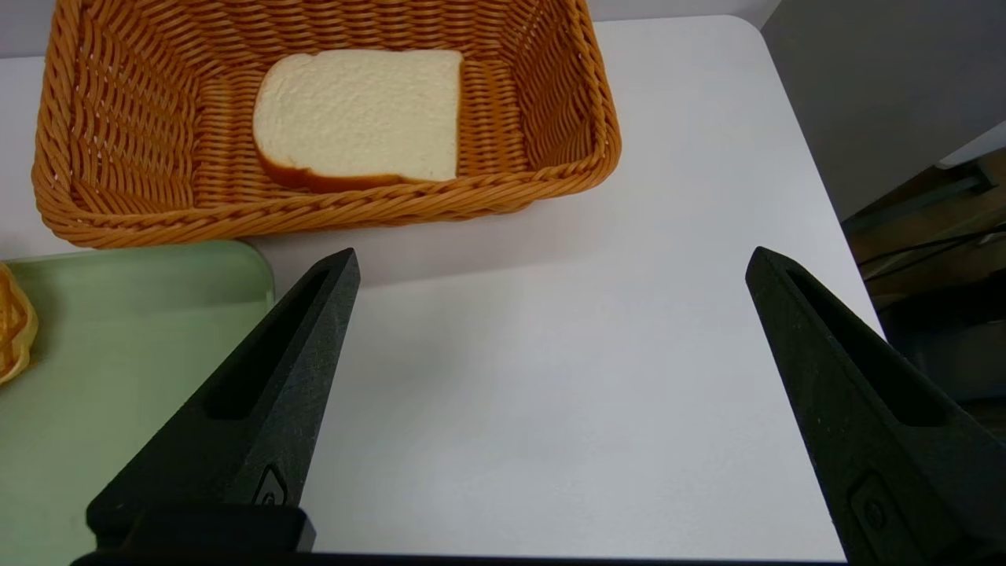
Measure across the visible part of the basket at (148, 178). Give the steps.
Real size ~ 29.5 cm
Edge pixels: (38, 123), (616, 123)
Size in pixels = 616 - 38 = 578 px
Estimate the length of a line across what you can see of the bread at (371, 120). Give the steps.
Real size ~ 13.0 cm
Edge pixels: (253, 120), (457, 120)
Size in pixels = 457 - 253 = 204 px
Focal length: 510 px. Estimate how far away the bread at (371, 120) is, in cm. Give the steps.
Distance = focal length * real size / size in pixels = 510 * 13.0 / 204 = 32.5 cm
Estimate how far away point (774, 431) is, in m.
0.323
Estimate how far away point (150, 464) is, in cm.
6.5
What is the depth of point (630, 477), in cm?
30.5
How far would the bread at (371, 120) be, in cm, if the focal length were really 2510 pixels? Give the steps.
Distance = focal length * real size / size in pixels = 2510 * 13.0 / 204 = 160.0 cm
